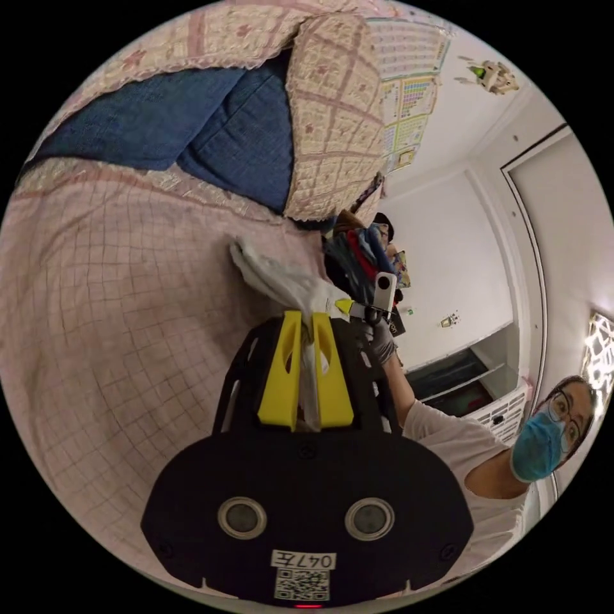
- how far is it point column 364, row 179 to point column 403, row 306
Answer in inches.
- About 110.5 inches.
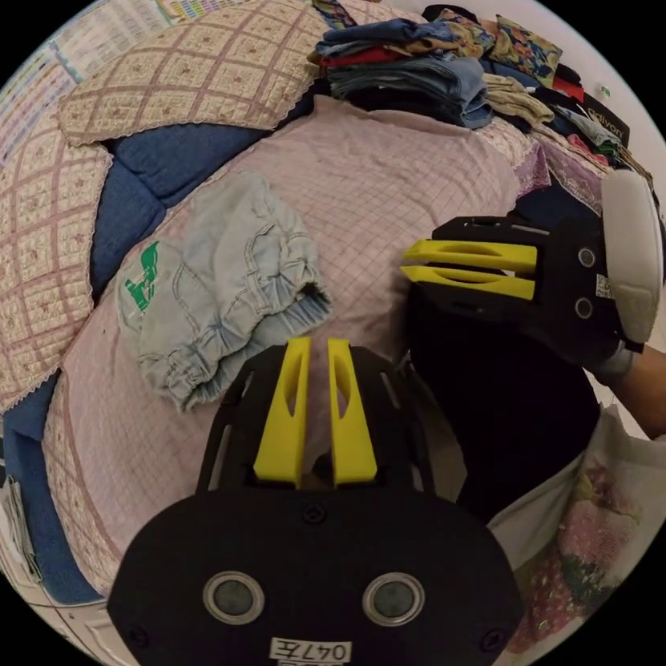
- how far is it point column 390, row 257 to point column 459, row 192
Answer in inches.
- About 11.1 inches.
